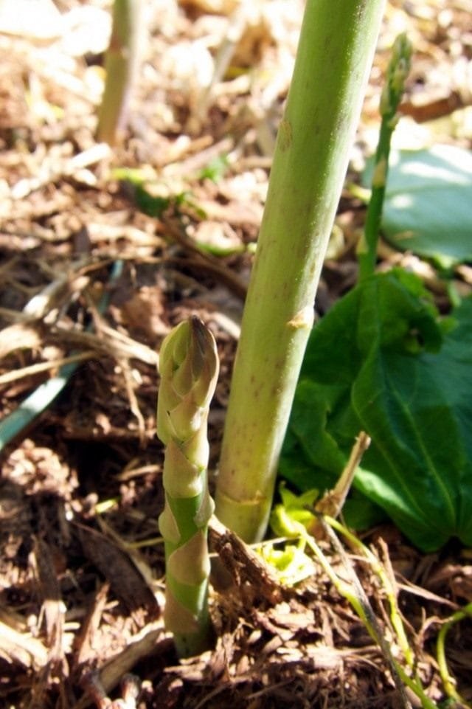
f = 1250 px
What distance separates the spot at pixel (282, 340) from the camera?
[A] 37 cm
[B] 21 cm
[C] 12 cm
[A]
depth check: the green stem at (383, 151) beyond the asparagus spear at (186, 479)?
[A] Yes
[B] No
[A]
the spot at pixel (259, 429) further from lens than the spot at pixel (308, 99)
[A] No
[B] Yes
[B]
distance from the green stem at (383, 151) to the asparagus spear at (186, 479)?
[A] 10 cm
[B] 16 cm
[B]
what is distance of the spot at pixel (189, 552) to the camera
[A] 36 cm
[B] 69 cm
[A]
